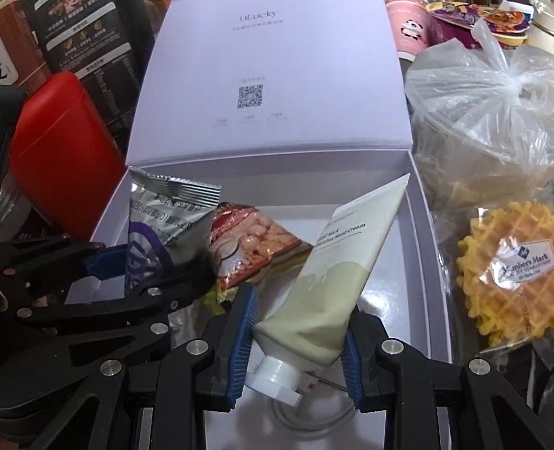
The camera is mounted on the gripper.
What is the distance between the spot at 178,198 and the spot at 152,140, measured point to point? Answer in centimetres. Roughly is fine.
About 10 centimetres, straight-line.
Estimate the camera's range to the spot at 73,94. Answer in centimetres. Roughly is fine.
Close to 18 centimetres.
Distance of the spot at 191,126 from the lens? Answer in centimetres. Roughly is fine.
The depth is 21 centimetres.
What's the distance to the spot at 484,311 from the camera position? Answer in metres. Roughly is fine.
0.13 metres, roughly.
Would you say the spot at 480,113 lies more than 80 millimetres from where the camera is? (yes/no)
yes
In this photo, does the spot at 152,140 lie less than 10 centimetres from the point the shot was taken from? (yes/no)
no
